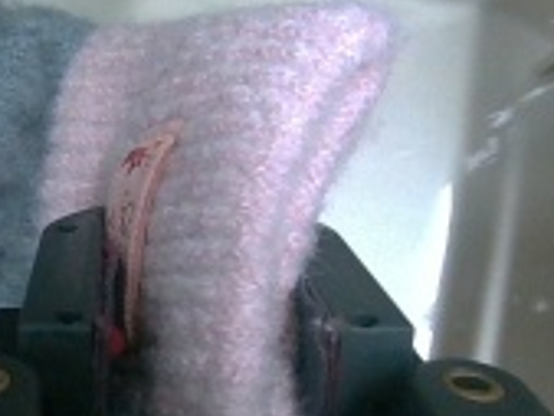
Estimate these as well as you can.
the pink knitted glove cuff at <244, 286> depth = 3 inches
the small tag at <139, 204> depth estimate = 4 inches
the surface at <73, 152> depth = 5 inches
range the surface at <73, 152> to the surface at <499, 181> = 4 inches
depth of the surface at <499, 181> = 7 inches
